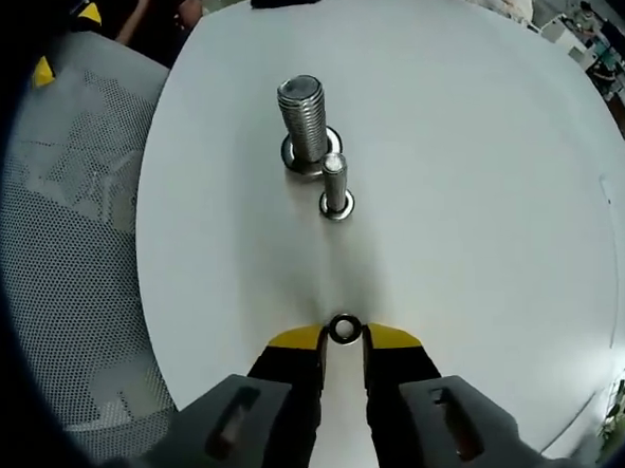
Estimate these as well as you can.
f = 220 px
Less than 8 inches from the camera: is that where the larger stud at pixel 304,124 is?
Yes
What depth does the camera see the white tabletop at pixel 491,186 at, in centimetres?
Its depth is about 12.6 centimetres.
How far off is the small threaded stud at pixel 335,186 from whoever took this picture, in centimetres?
The depth is 8.8 centimetres.
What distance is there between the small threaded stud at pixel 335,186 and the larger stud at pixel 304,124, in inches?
It's about 1.3 inches.
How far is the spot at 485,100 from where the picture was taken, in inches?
That's 5.4 inches.
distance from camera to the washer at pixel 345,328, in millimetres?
Its depth is about 124 millimetres.
